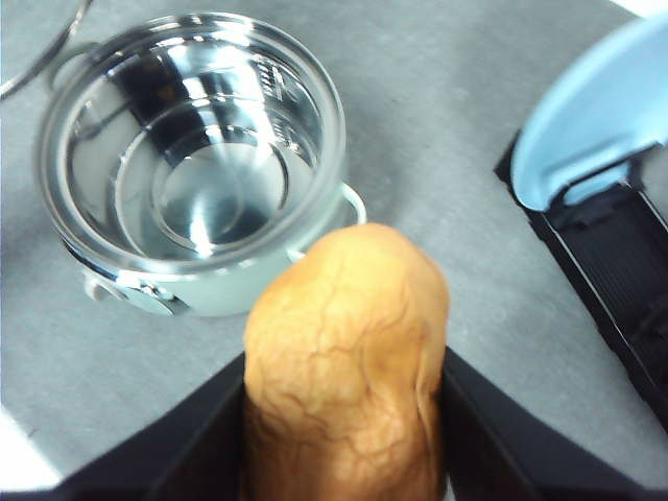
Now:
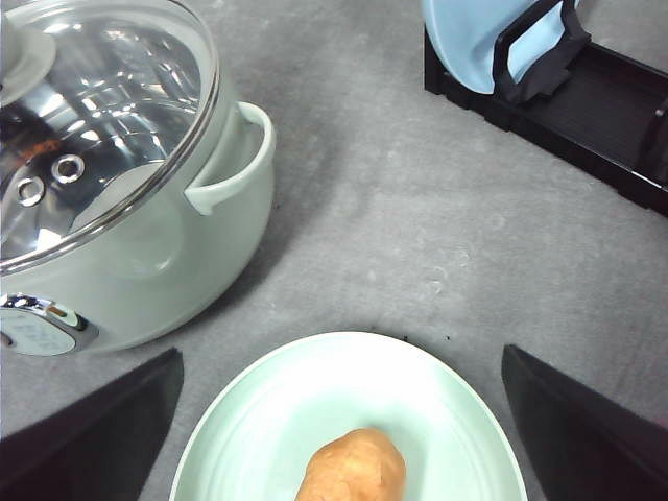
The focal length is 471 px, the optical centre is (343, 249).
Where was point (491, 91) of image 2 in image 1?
[542, 208]
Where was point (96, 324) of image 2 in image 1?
[191, 305]
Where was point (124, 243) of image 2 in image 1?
[235, 275]
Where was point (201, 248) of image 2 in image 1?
hidden
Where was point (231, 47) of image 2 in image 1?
[345, 52]
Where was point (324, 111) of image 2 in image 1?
[404, 156]
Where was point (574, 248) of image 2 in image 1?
[545, 361]
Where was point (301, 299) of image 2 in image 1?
hidden
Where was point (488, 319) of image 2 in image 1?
hidden
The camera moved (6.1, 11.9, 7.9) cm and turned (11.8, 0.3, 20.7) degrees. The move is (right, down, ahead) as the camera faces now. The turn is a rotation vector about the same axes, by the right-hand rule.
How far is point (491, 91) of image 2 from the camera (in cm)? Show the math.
Match in image 1: (542, 208)
Lens distortion: small
With the camera's turn undone = (542, 208) rotated by (-11.8, -0.3, -20.7) degrees = (527, 237)
Disparity in y = 237 − 91 = 146 px
Pixels from centre = 237 − 249 = -12 px
Depth = (focal length × move down − pixels from centre × move ahead) ÷ disparity = (471 × 11.9 − (-12) × 7.9) ÷ 146 = (5604.9 − (-94.8)) ÷ 146 = 5699.7 ÷ 146 = 39.0 cm
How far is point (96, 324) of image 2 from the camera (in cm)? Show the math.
Match in image 1: (191, 305)
Lens distortion: small
With the camera's turn undone = (191, 305) rotated by (-11.8, -0.3, -20.7) degrees = (229, 460)
Disparity in y = 460 − 324 = 136 px
Pixels from centre = 460 − 249 = 211 px
Depth = (focal length × move down − pixels from centre × move ahead) ÷ disparity = (471 × 11.9 − 211 × 7.9) ÷ 136 = (5604.9 − 1666.9) ÷ 136 = 3938 ÷ 136 = 29.0 cm
